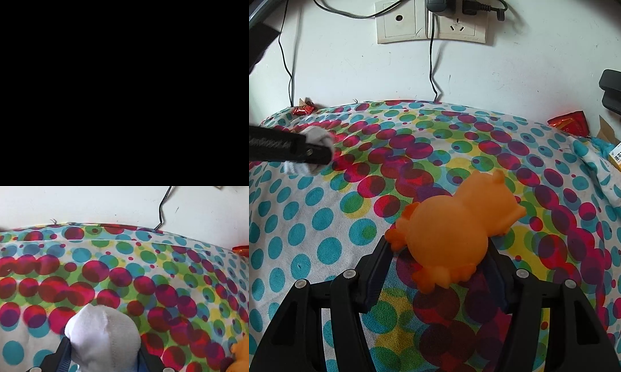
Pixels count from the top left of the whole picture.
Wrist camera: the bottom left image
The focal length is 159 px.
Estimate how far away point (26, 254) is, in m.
0.188
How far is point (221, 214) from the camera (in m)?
0.190
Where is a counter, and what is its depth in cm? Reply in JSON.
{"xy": [6, 352], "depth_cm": 12.9}
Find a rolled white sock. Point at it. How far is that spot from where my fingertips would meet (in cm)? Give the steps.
Where the fingertips would meet: at (101, 339), depth ≈ 13.1 cm
Rolled white sock: at (104, 350), depth ≈ 9.3 cm
Forward = object depth - fingertip depth = 9.3 - 13.1 = -3.8 cm
Right of the fingertips ≈ 0.2 cm
Down from the fingertips ≈ -0.3 cm
Straight-line distance = sqrt(forward^2 + right^2 + down^2) = sqrt((-3.8)^2 + 0.2^2 + (-0.3)^2) = 3.8 cm
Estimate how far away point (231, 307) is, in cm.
18.2
